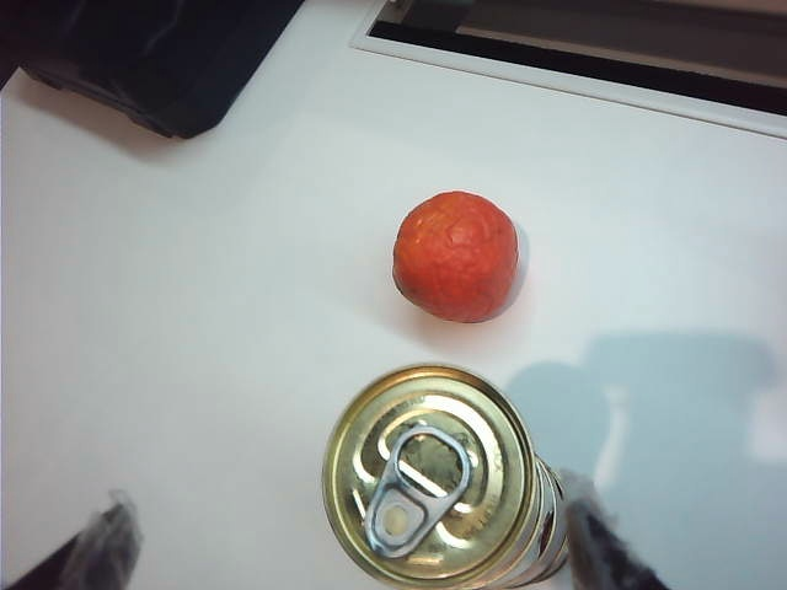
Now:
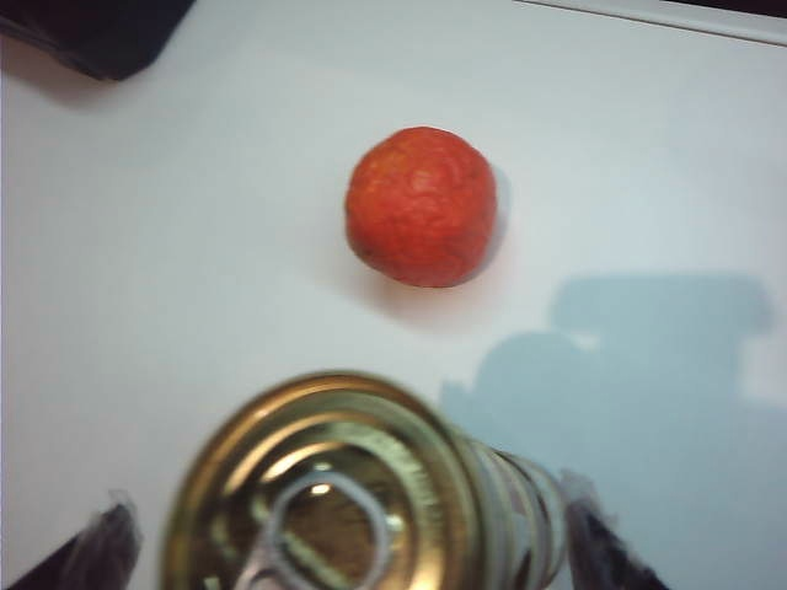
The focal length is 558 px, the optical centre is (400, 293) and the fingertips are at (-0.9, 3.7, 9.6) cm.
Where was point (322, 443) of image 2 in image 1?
[422, 409]
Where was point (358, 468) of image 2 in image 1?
[447, 425]
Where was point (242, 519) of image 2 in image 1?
[372, 454]
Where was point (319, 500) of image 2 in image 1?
[422, 444]
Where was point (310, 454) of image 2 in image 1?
[414, 415]
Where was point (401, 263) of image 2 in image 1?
[440, 301]
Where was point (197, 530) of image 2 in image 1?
[344, 459]
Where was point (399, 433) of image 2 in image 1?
[473, 403]
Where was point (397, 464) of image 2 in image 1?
[472, 422]
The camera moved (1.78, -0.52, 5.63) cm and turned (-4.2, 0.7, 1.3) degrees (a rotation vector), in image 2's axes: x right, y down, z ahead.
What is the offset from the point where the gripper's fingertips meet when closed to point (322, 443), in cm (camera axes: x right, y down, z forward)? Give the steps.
Same point in image 1: (422, 409)
Lens distortion: small
Corrected for the turn = (422, 409) rotated by (4.2, -0.7, -1.3) degrees = (417, 366)
Parallax in x = 417 - 322 = 95 px
Pixels from centre = 417 - 400 = 17 px
Depth = (focal length × move right - pixels from centre × move ahead) / parallax = (558 × 1.78 - 17 × 5.63) / 95 = (993.24 - 95.71) / 95 = 897.53 / 95 = 9.4 cm
Right of the camera = (x - centre x) × depth / focal length = (322 - 400) × 9.4 / 558 = -1.3 cm
Down from the camera = (y - centre y) × depth / focal length = (443 - 293) × 9.4 / 558 = 2.5 cm
From the fingertips = (right, down, depth) - fingertips = (-1.3, 2.5, 9.4) - (-0.9, 3.7, 9.6) = (-0.4, -1.2, -0.2) cm
Would the fingertips close on that exact spot? maybe
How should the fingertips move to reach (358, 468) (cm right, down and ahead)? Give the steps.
Same point in image 1: (447, 425)
Lens distortion: small
Corrected for the turn = (447, 425) rotated by (4.2, -0.7, -1.3) degrees = (442, 381)
Parallax in y = 381 - 468 = -87 px
Pixels from centre = 381 - 293 = 88 px
Depth = (focal length × move down - pixels from centre × move ahead) / parallax = (558 × (-0.52) - 88 × 5.63) / (-87) = (-290.16 - 495.44) / (-87) = -785.6 / (-87) = 9.0 cm
Right of the camera = (x - centre x) × depth / focal length = (358 - 400) × 9.0 / 558 = -0.7 cm
Down from the camera = (y - centre y) × depth / focal length = (468 - 293) × 9.0 / 558 = 2.8 cm
From the fingertips = (right, down, depth) - fingertips = (-0.7, 2.8, 9.0) - (-0.9, 3.7, 9.6) = (0.2, -0.9, -0.6) cm
Would the fingertips close on that exact spot? maybe
